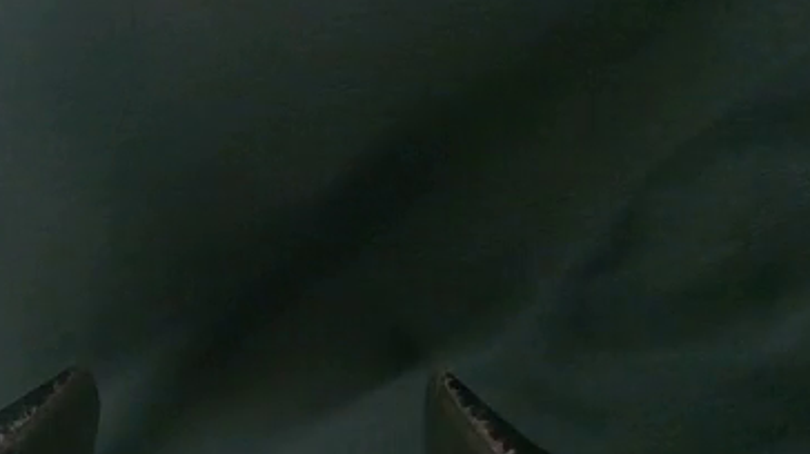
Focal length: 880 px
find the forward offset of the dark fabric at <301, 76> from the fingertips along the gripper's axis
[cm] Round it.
3
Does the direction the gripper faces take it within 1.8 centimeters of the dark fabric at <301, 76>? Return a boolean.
False
